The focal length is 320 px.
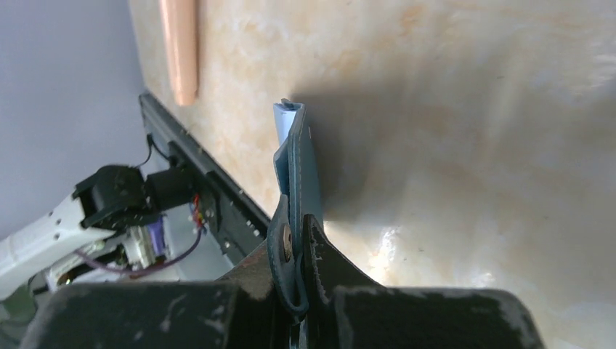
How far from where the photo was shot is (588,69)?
0.104 meters

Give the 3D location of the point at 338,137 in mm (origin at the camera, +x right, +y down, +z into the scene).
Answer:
(20, -27, 213)

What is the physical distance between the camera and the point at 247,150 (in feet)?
1.092

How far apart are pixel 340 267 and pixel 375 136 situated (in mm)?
117

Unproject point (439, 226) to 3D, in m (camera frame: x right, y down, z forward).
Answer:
(0.071, 0.027, 0.168)

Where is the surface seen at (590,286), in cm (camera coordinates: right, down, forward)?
(11.0, 4.3, 12.1)

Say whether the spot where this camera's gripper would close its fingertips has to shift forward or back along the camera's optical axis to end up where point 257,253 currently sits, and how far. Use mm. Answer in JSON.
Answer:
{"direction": "back", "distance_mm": 52}

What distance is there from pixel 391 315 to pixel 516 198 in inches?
5.12

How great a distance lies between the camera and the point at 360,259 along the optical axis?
23.1cm

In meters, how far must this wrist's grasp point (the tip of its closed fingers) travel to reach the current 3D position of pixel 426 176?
0.072

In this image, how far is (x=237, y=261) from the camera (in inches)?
17.54

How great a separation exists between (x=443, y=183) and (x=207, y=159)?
1.195 feet

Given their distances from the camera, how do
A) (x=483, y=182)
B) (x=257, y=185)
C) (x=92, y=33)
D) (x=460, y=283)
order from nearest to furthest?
(x=483, y=182) < (x=460, y=283) < (x=257, y=185) < (x=92, y=33)

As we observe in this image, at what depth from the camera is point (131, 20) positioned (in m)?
0.617

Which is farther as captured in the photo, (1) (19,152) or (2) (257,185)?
(1) (19,152)

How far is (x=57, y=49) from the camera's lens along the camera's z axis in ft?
1.870

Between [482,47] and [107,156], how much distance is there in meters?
0.790

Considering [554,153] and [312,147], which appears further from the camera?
[312,147]

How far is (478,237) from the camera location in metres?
0.152

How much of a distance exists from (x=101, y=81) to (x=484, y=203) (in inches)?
28.93

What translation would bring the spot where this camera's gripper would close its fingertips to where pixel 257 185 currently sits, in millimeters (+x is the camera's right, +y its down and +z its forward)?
(-51, -11, 189)

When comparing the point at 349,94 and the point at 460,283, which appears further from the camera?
the point at 349,94

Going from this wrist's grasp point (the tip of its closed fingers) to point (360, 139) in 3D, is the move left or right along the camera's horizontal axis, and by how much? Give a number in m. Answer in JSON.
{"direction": "right", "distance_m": 0.037}

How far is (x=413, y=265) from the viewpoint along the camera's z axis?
191 mm

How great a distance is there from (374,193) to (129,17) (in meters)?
0.657

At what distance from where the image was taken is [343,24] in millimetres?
181

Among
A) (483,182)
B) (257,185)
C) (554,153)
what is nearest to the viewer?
(554,153)
